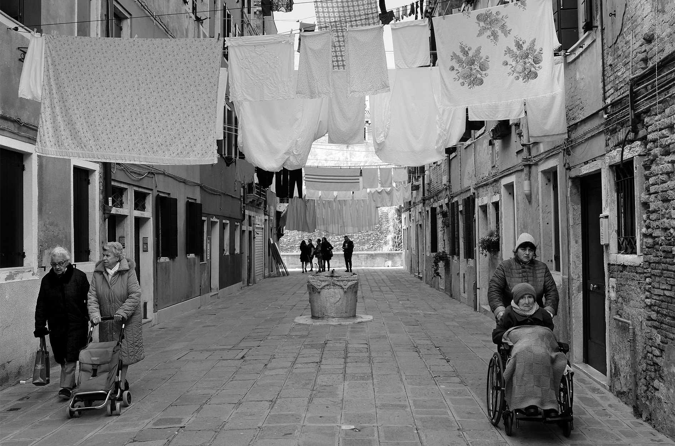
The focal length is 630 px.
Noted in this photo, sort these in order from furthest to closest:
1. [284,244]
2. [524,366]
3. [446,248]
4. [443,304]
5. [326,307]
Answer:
1. [284,244]
2. [446,248]
3. [443,304]
4. [326,307]
5. [524,366]

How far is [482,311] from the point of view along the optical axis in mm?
14148

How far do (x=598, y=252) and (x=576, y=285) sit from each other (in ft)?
2.09

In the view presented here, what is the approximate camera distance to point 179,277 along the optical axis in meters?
14.7

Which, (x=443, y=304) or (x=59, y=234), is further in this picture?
(x=443, y=304)

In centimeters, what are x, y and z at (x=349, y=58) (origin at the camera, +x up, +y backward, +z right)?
(191, -732, 14)

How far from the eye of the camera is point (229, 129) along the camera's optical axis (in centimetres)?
1927

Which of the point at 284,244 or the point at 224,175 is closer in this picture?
the point at 224,175

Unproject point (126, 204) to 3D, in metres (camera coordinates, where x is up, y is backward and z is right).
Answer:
(0.34, -11.61, -3.88)

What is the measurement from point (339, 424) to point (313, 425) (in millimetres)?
232

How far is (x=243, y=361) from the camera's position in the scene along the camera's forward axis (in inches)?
340

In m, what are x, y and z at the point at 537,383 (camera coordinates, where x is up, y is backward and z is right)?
(-1.24, -4.89, 1.55)

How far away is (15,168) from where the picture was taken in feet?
25.6

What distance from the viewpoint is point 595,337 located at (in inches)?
305

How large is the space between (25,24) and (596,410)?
26.9 ft

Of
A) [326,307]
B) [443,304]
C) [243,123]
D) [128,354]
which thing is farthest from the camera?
[443,304]

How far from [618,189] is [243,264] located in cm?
1808

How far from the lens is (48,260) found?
837 centimetres

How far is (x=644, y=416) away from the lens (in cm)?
566

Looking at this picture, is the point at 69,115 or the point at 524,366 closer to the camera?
the point at 524,366

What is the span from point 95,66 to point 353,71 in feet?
9.66

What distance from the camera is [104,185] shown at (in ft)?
33.9

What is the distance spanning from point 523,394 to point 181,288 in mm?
11114
